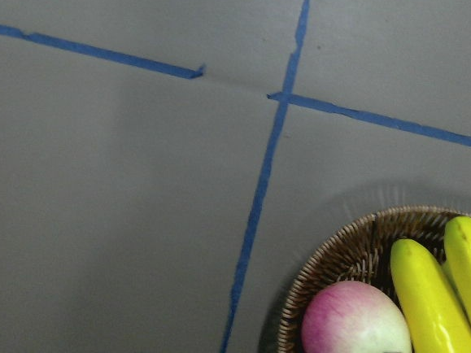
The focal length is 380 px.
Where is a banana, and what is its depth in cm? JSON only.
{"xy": [440, 329], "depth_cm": 26.5}
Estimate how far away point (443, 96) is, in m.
0.369
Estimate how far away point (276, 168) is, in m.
0.361
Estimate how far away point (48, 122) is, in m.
0.365
